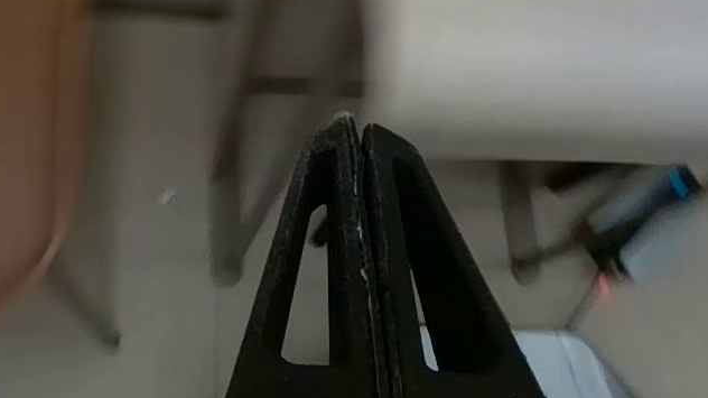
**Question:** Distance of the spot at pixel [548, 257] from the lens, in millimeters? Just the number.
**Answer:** 1197

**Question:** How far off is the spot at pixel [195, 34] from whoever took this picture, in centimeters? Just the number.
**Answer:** 115

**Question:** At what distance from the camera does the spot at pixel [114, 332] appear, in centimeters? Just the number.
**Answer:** 101

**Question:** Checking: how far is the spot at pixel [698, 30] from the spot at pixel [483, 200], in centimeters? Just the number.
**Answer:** 83

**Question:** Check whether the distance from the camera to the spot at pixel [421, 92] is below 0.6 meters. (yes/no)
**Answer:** Yes

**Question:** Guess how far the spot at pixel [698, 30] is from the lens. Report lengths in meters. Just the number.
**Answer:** 0.36

